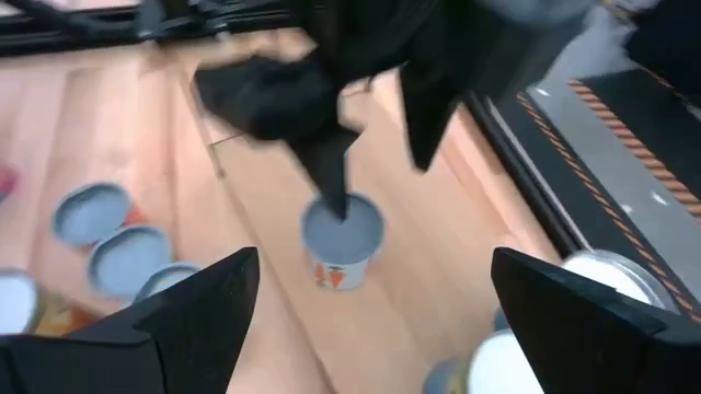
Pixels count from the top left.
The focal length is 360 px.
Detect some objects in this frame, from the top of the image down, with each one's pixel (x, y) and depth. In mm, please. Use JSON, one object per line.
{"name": "gray paper cup", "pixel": [89, 213], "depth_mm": 320}
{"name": "gray paper cup", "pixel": [119, 266], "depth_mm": 295}
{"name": "white round lid", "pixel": [500, 366], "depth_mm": 184}

